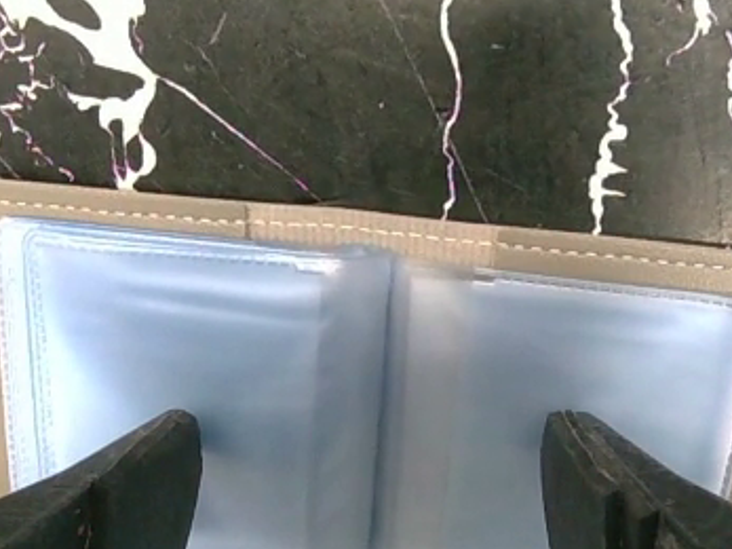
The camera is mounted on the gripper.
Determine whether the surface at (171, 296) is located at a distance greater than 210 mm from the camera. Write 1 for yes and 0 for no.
0
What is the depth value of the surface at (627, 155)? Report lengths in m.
About 0.135 m from the camera.
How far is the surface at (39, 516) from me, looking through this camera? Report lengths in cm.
Looks like 9.2 cm.
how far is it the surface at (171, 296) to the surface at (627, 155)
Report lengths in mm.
About 80 mm apart.
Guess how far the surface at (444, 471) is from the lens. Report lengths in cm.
Roughly 15.7 cm from the viewpoint.
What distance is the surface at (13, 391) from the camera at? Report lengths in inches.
Roughly 6.2 in from the viewpoint.
